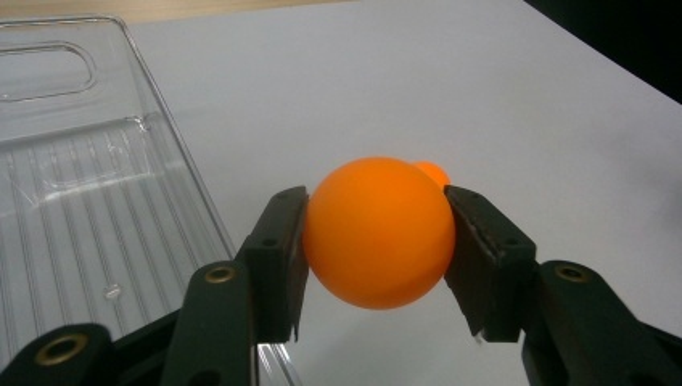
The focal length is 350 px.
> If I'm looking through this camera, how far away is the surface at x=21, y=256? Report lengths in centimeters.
17.9 cm
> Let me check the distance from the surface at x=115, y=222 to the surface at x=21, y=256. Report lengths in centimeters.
4.3 cm
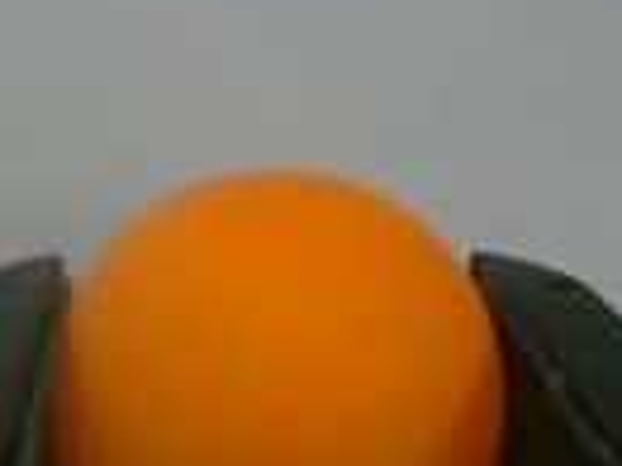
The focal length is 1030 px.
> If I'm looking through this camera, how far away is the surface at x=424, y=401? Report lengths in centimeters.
7.9 cm
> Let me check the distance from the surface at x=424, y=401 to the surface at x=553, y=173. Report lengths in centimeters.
10.2 cm
